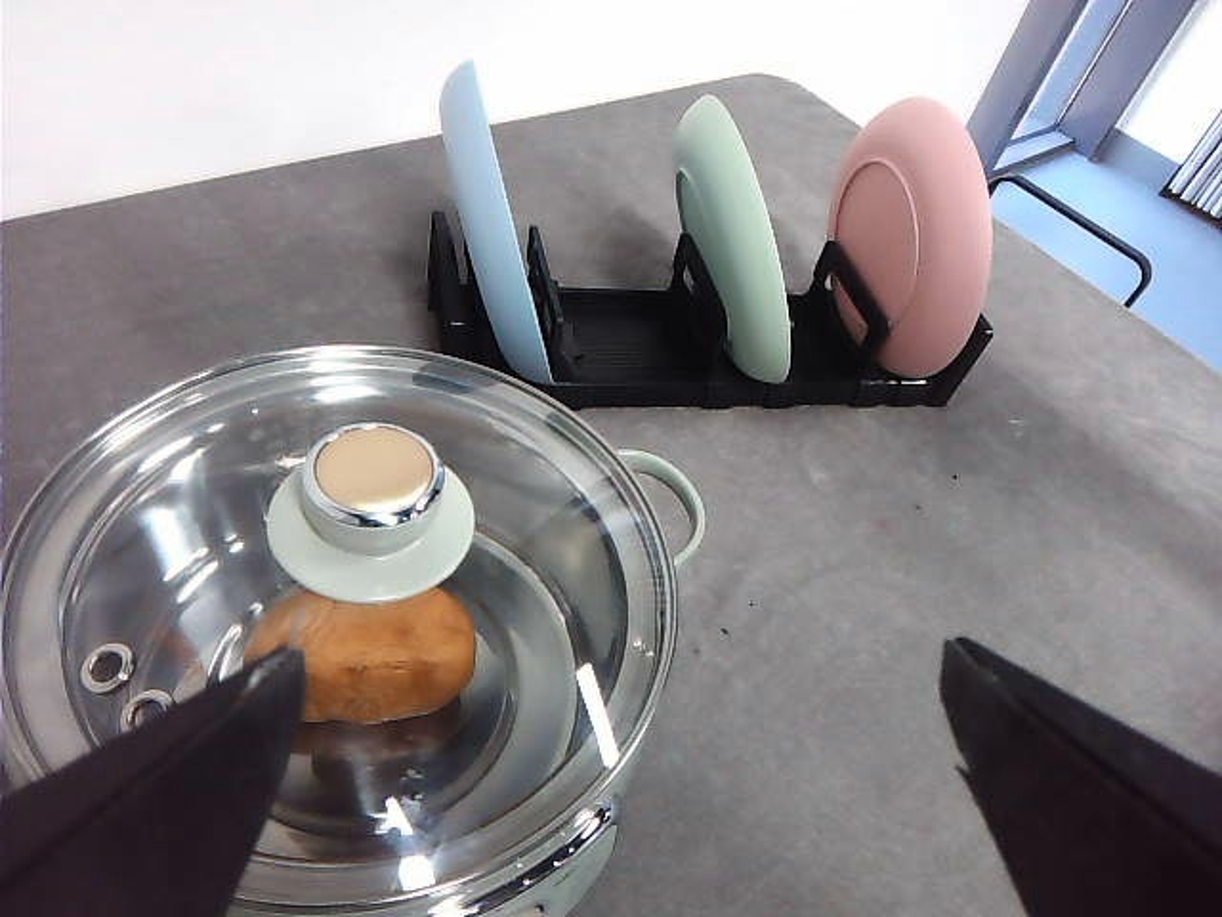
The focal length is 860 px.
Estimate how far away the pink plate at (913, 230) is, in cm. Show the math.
Physical size ~ 19.2 cm
Opposite edges: (910, 100), (910, 375)
Apparent size = 375 - 100 = 275 px
Depth = focal length * physical size / apparent size = 860 * 19.2 / 275 = 60.0 cm
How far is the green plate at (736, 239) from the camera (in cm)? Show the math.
Physical size ~ 19.7 cm
Opposite edges: (687, 107), (772, 383)
Apparent size = sqrt((772 - 687)**2 + (383 - 107)**2) = 289 px
Depth = focal length * physical size / apparent size = 860 * 19.7 / 289 = 58.6 cm
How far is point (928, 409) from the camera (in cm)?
70.4
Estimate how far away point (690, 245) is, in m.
0.641
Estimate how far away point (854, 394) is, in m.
0.677
